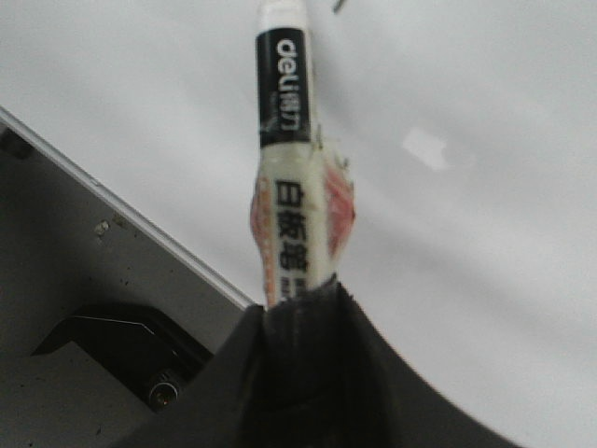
[INFO] the marker @ x=294, y=187 camera distance: 10.9 centimetres
[INFO] the spot at x=317, y=89 camera distance: 18.1 centimetres
[INFO] the spot at x=101, y=17 camera distance: 22.8 centimetres
[INFO] the spot at x=585, y=60 camera distance: 12.3 centimetres
[INFO] the spot at x=372, y=30 camera distance: 15.2 centimetres
